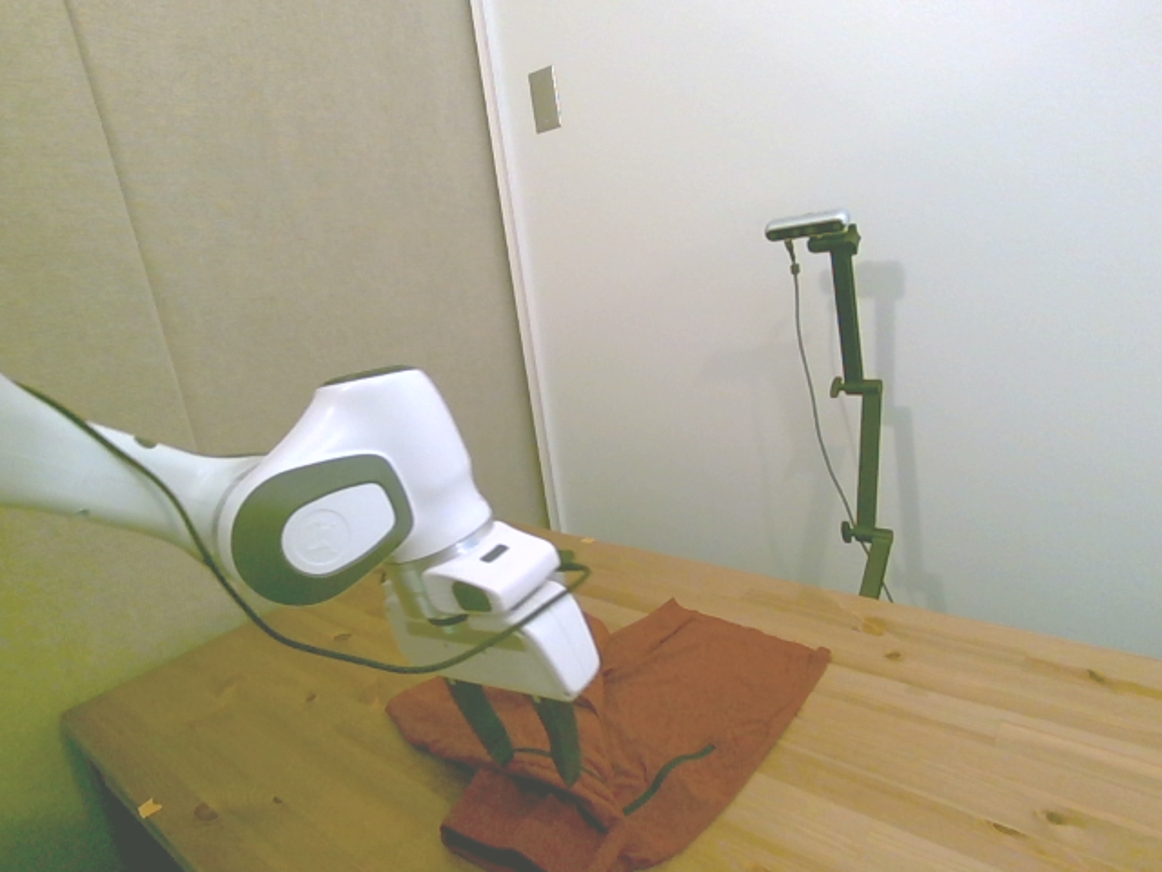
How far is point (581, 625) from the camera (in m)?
0.515
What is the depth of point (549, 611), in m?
0.497
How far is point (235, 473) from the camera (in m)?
0.508
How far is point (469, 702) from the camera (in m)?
0.597
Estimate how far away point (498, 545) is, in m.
0.519
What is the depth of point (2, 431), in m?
0.381
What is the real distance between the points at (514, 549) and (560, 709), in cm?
13.9
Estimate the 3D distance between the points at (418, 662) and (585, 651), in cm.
17.2
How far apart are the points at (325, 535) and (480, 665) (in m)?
0.181
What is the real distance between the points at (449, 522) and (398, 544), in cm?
4.4
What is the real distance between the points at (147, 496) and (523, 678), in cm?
29.0
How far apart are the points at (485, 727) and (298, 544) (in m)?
0.267
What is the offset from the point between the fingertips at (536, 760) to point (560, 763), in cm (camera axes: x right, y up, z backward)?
2.1, 1.5, 3.8
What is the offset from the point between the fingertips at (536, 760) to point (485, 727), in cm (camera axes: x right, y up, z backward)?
-4.3, 2.4, -0.8
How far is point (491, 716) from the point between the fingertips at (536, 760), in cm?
5.2
